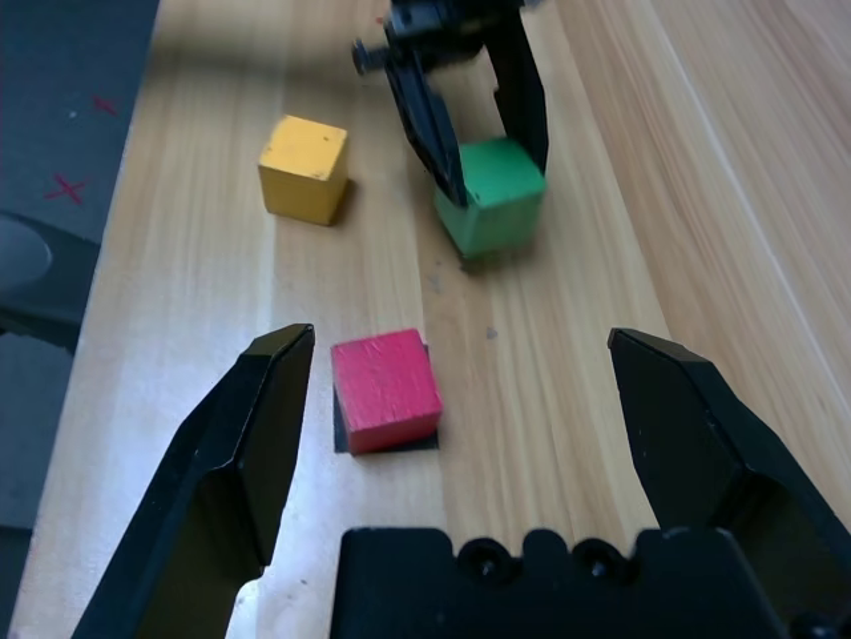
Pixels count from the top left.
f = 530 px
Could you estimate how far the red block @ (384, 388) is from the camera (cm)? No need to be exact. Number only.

22

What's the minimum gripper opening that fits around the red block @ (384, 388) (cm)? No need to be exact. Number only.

4

